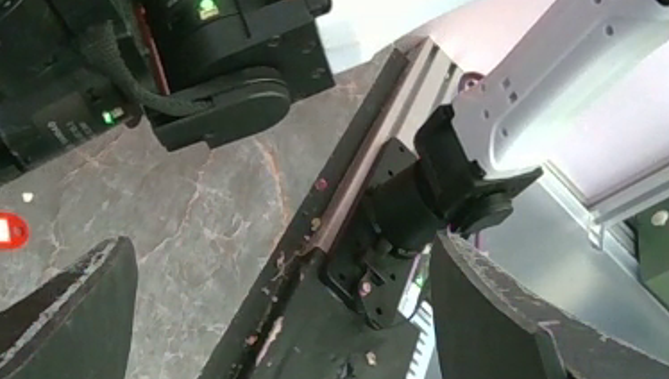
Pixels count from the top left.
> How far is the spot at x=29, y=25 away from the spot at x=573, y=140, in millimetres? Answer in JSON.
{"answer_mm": 764}
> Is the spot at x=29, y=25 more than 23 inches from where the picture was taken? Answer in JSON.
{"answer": false}
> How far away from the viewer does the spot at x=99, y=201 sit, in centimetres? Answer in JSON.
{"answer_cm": 49}
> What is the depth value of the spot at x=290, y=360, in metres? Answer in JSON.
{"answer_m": 0.53}
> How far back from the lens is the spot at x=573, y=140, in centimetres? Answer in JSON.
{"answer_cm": 91}
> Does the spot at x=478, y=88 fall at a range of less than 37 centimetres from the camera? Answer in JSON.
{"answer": false}
